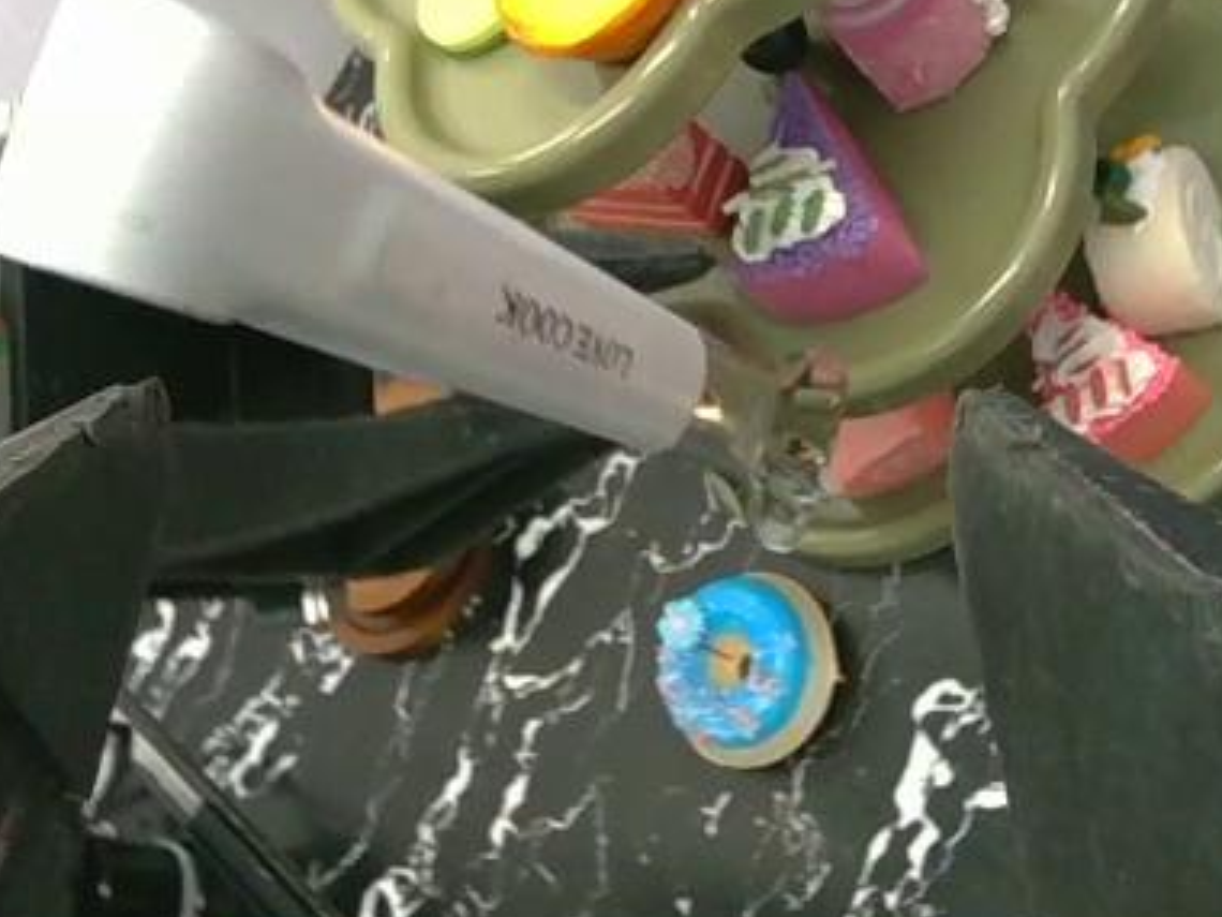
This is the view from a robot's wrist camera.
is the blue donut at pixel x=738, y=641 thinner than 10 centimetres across Yep.
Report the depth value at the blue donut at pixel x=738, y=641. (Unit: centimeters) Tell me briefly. From the viewpoint of this photo, the blue donut at pixel x=738, y=641 is 51.4 centimetres away.
